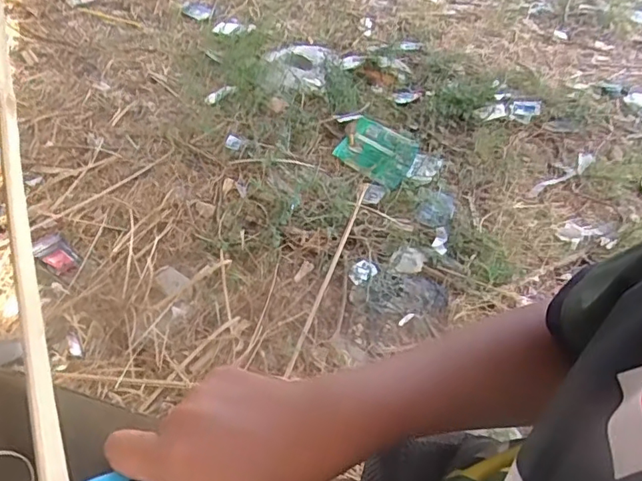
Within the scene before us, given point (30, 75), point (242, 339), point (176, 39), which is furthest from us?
point (176, 39)

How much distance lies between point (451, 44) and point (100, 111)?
3.187 feet

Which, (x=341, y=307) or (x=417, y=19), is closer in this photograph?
(x=341, y=307)

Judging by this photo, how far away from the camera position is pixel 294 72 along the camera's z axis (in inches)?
49.54

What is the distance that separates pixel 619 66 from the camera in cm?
141.8

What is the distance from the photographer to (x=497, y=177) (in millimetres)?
1106

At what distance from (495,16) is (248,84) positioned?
85.0cm

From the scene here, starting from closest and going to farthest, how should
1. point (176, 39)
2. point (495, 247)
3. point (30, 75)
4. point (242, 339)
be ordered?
point (242, 339) → point (495, 247) → point (30, 75) → point (176, 39)

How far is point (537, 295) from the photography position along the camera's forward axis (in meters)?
0.910

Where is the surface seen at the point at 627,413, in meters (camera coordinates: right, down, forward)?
(0.118, 0.067, 0.206)

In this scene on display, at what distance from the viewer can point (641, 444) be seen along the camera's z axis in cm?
19.2

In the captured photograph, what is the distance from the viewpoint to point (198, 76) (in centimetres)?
133.0

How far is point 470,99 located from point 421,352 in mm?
984

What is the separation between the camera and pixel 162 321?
86.4 cm

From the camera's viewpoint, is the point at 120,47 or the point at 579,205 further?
the point at 120,47

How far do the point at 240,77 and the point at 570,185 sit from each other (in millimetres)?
782

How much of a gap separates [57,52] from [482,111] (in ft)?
3.752

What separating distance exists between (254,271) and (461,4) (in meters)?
1.181

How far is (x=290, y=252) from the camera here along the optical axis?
970mm

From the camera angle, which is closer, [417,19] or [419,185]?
[419,185]

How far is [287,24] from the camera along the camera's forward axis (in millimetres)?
1520

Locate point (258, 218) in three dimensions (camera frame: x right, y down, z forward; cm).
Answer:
(-12.1, -4.2, 100.0)

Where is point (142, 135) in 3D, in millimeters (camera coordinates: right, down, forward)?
(-412, -242, 1191)
